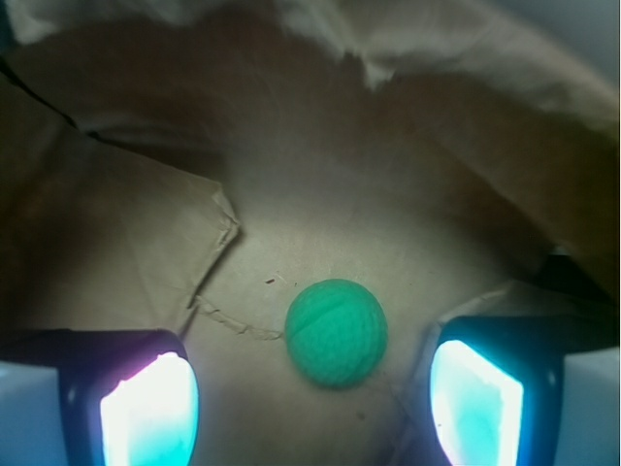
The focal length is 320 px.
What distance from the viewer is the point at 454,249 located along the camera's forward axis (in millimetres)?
148

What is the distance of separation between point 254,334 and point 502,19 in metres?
0.136

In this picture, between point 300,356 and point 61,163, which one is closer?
point 300,356

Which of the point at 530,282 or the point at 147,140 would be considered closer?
the point at 530,282

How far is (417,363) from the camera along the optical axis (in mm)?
139

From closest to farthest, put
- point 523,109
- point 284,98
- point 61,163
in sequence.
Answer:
point 523,109 → point 284,98 → point 61,163

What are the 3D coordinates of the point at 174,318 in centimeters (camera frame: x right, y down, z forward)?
(-5.5, 3.7, 14.3)

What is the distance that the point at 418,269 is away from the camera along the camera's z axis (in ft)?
0.486

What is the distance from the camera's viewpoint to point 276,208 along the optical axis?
157mm

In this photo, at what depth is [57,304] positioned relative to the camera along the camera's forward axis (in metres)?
0.147

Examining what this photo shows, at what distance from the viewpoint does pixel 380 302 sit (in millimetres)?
146

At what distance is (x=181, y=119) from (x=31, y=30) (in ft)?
0.267

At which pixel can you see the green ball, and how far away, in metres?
[337,333], 0.130 metres

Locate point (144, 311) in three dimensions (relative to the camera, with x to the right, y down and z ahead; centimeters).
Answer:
(-7.0, 3.4, 14.5)

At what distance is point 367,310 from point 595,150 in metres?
0.093

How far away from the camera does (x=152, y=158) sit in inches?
6.40

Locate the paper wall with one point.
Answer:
[320,58]

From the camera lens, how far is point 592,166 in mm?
72

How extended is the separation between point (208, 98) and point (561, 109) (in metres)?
0.121
